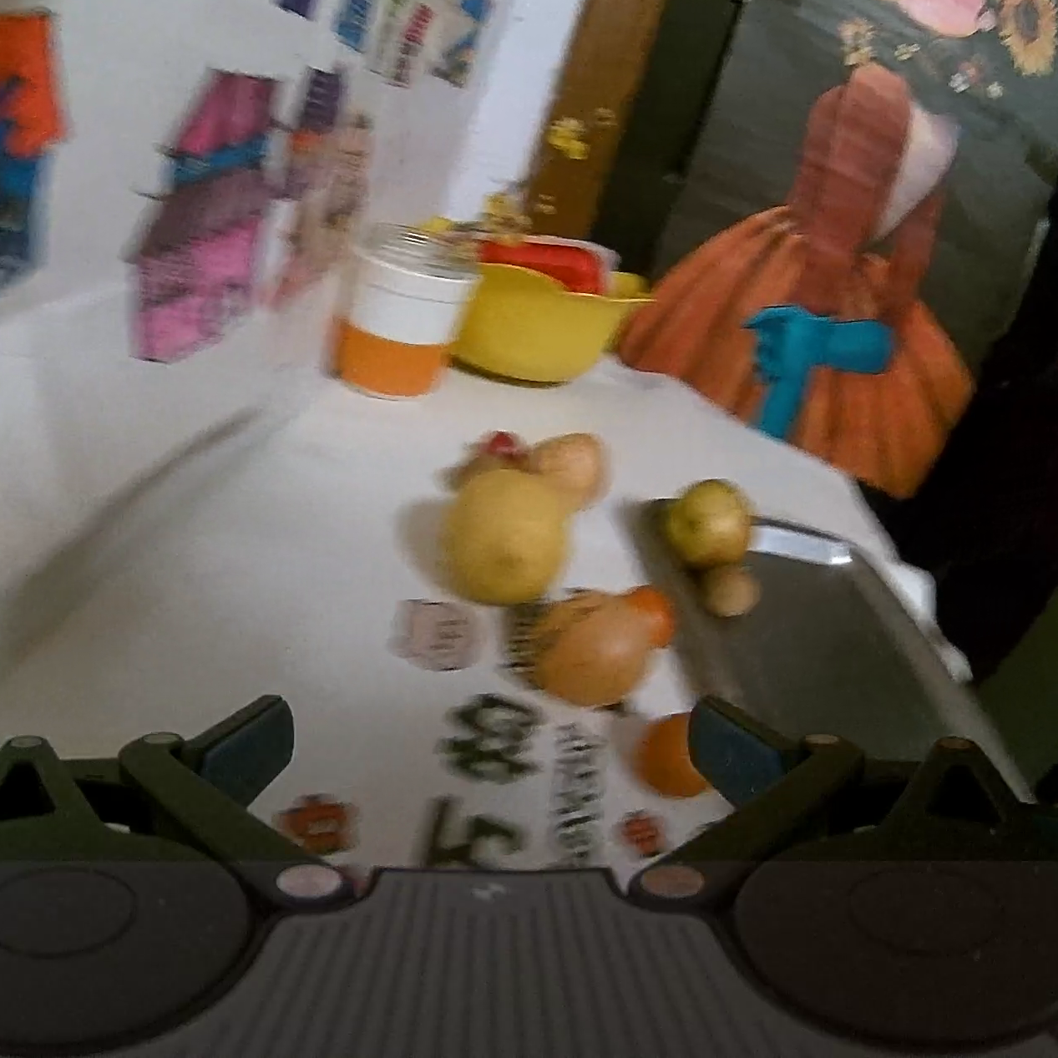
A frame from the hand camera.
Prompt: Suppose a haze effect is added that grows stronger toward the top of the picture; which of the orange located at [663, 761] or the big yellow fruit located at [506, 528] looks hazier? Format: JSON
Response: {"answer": "the big yellow fruit"}

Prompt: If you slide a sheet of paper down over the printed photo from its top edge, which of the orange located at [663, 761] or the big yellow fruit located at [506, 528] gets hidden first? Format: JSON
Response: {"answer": "the big yellow fruit"}

